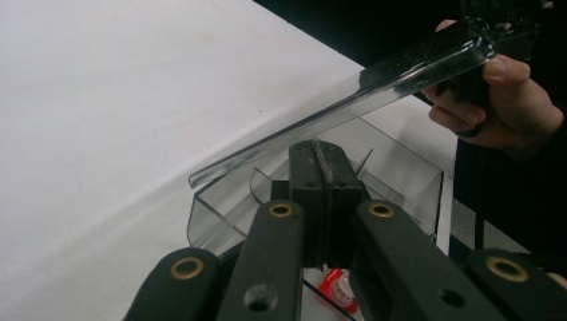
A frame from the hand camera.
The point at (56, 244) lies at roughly 14 centimetres from the camera.
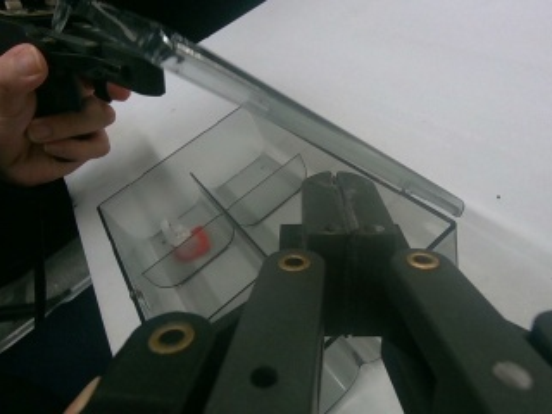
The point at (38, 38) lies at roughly 23 centimetres from the camera.
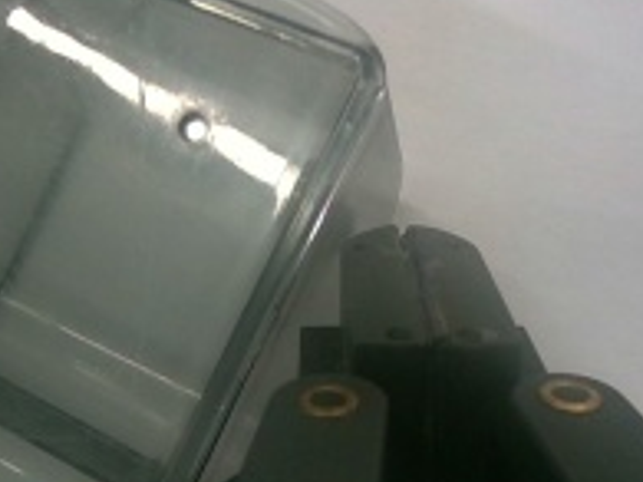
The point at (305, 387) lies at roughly 8 centimetres from the camera.
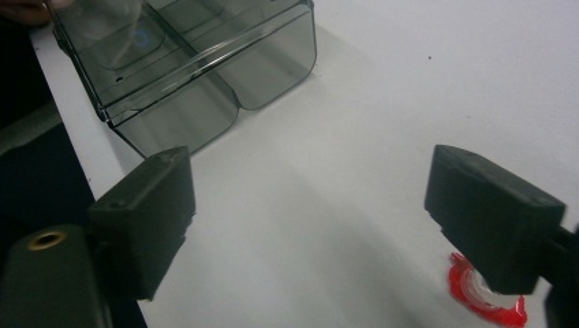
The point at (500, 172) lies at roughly 8 centimetres from the camera.
